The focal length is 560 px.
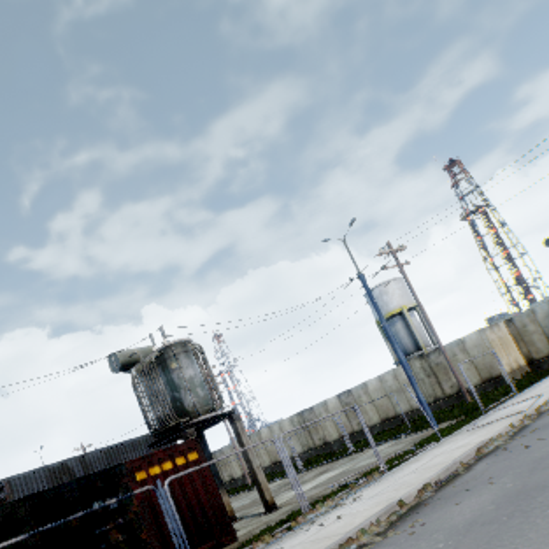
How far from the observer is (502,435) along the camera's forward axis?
1567 cm

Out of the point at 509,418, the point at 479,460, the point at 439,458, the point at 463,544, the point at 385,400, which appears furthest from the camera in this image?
the point at 385,400

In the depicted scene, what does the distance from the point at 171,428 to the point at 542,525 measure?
44.5 ft

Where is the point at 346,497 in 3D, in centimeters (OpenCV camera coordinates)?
(181, 584, 1414)

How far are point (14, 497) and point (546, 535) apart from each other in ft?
97.0

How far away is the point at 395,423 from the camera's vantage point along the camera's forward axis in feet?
121

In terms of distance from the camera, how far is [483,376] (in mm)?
33228

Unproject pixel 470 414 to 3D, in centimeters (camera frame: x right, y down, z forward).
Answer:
(862, 647, 2538)

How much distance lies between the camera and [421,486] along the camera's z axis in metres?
12.1

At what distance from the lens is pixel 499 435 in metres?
15.6

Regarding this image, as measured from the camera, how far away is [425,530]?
8.94 meters

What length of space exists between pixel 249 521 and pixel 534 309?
78.4 ft

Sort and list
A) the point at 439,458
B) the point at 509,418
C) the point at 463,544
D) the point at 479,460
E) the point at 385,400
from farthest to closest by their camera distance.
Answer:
the point at 385,400 → the point at 509,418 → the point at 439,458 → the point at 479,460 → the point at 463,544

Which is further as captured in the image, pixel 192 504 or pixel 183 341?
pixel 183 341

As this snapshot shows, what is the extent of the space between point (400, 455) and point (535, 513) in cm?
1280

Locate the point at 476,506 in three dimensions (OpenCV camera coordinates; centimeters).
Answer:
(330, 391, 928)

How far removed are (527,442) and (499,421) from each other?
4.75m

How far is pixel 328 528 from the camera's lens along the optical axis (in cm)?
1117

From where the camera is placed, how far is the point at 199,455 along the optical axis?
1505 centimetres

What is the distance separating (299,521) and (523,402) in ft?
38.1

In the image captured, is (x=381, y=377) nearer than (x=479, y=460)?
No

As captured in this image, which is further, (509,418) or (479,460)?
(509,418)

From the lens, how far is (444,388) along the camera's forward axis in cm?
3468
